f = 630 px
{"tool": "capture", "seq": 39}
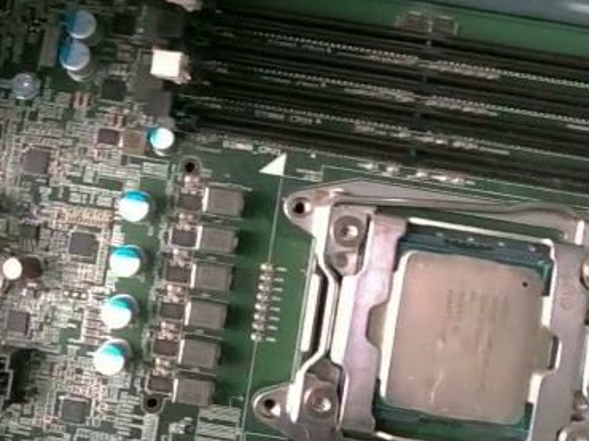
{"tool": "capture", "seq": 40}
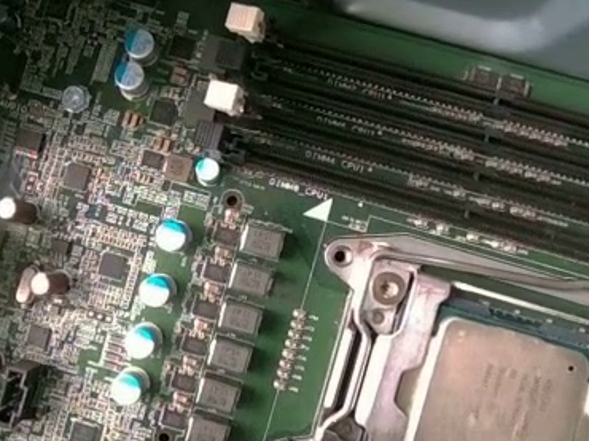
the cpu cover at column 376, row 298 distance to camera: 0.164 m
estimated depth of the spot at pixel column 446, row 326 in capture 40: 0.164 m
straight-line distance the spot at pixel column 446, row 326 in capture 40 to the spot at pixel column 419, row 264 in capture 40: 0.017 m
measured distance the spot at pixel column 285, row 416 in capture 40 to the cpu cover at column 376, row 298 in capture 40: 0.040 m
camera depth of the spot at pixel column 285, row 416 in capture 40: 0.169 m
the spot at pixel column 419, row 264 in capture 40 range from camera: 0.170 m
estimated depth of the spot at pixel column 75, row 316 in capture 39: 0.171 m
